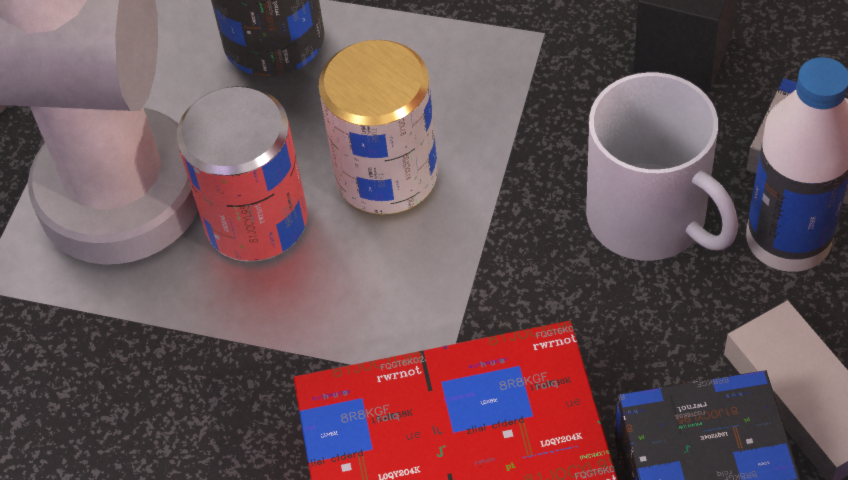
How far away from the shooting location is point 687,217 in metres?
1.077

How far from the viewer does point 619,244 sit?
3.613 feet

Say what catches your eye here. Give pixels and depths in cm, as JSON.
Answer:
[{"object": "bottle", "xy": [802, 171], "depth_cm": 100.2}, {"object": "mug", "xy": [654, 139], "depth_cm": 112.4}]

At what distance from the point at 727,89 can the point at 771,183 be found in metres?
0.173

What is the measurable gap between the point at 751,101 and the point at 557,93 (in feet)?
0.466

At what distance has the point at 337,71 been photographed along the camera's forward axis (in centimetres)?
107.6

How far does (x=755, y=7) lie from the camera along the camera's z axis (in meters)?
1.230

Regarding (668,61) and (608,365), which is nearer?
(608,365)

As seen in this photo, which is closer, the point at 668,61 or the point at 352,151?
the point at 352,151

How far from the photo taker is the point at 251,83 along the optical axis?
1.219m

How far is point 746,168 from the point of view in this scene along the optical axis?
1146 mm

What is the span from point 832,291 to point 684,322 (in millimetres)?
103

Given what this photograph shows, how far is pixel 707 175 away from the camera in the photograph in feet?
3.400

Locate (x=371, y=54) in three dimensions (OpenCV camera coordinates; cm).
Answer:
(-3.5, -12.5, 108.2)

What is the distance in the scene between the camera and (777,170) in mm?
1016

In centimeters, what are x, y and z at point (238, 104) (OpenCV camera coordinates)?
(-12.3, -9.0, 106.5)

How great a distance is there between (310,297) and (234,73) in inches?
8.45

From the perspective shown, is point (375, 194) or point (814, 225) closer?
point (814, 225)
